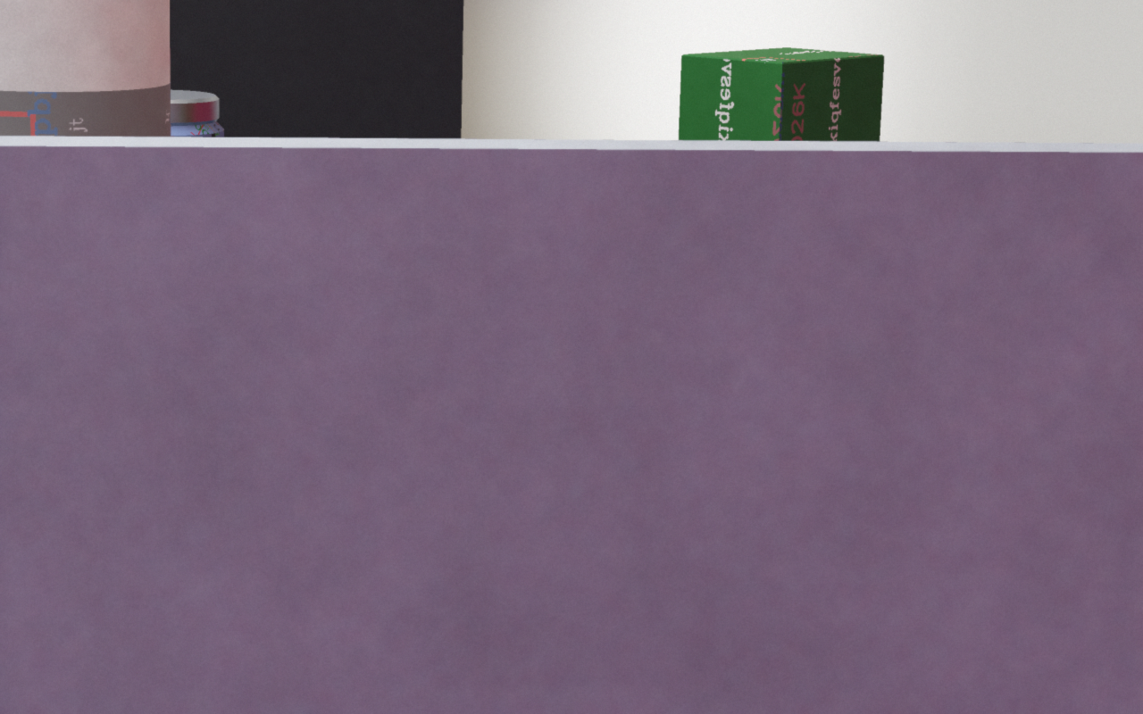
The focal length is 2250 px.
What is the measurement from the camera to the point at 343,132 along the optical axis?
2.521 meters

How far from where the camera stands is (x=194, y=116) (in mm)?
1292

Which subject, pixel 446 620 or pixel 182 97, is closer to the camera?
pixel 446 620

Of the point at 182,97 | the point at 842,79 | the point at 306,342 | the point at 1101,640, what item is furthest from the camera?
the point at 182,97

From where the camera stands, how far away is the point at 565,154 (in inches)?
20.84

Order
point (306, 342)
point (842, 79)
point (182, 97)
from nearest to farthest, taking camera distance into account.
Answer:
point (306, 342), point (842, 79), point (182, 97)

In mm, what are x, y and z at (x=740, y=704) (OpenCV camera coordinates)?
(43, 88, 567)

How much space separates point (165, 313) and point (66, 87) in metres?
0.290

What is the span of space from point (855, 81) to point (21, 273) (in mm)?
656

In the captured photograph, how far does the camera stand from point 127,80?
797mm

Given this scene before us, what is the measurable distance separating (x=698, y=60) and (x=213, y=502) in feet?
1.945

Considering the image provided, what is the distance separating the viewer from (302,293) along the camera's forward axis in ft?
1.719

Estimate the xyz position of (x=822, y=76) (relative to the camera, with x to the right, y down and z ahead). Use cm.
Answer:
(12.0, -13.4, 107.7)

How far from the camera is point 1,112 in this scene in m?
0.784

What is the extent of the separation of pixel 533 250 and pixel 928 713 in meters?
0.160

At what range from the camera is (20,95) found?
782 millimetres

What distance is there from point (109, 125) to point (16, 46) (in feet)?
0.137

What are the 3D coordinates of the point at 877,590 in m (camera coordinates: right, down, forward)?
(0.077, 0.059, 0.568)

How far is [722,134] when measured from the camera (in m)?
1.075

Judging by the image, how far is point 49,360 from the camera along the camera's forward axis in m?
0.516

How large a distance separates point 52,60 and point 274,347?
0.296 m

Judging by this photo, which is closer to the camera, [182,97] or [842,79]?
[842,79]
